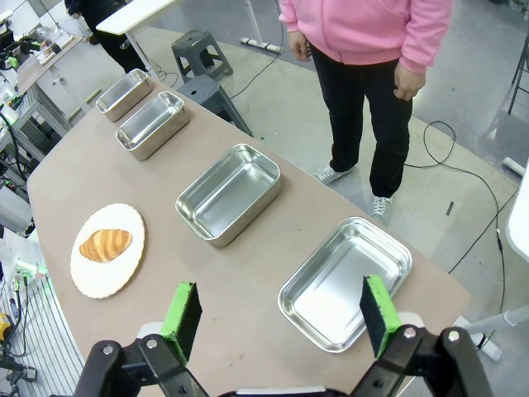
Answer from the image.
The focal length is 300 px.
Q1. Viewed in portrait after an anticlockwise quarter-turn, does the bread located at (x=105, y=244) lie toward the top or bottom?
A1. bottom

Q2. If the left and right halves of the photo were swapped, would the bread located at (x=105, y=244) end up in the right half?
A2. yes

